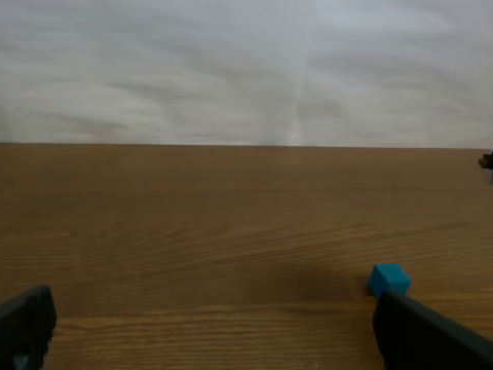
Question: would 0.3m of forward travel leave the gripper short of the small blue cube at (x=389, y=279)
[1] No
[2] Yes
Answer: [1]

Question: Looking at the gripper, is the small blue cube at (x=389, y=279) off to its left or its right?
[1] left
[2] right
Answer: [2]

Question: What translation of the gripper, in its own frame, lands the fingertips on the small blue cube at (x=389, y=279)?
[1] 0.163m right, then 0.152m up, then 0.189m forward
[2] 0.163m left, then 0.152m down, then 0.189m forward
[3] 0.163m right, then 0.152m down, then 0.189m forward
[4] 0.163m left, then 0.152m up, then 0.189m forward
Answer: [3]

